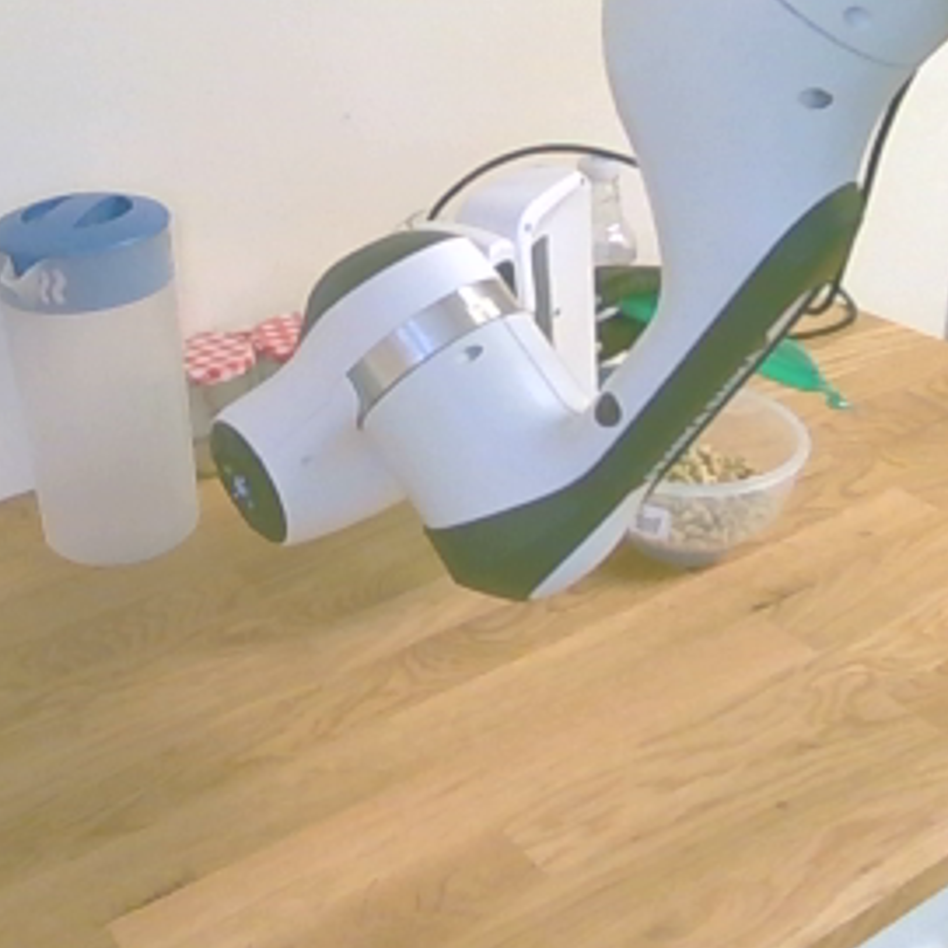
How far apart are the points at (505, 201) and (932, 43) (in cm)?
32.4
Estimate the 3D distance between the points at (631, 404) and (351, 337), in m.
0.14
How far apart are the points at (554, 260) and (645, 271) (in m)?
0.12
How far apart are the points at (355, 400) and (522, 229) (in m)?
0.16
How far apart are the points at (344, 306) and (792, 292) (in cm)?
20.9
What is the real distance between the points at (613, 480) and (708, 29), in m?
0.20
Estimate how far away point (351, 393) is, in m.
0.64
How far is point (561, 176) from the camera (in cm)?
78.0
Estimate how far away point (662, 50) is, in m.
0.48
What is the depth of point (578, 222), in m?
0.78
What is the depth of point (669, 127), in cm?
49.0
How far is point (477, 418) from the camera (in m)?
0.61
